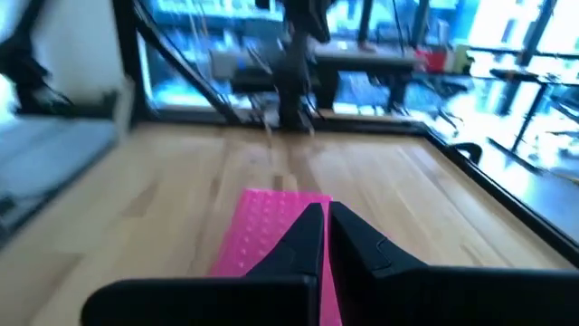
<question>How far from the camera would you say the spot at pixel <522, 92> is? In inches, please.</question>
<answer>124.8 inches from the camera.</answer>
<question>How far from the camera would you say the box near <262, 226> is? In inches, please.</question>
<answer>12.7 inches from the camera.</answer>
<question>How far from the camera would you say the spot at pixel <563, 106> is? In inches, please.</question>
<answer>109.1 inches from the camera.</answer>
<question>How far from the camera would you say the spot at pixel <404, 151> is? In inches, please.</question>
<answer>27.1 inches from the camera.</answer>
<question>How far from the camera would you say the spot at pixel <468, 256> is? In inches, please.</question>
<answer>15.6 inches from the camera.</answer>
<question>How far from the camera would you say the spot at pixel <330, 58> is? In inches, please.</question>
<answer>39.6 inches from the camera.</answer>
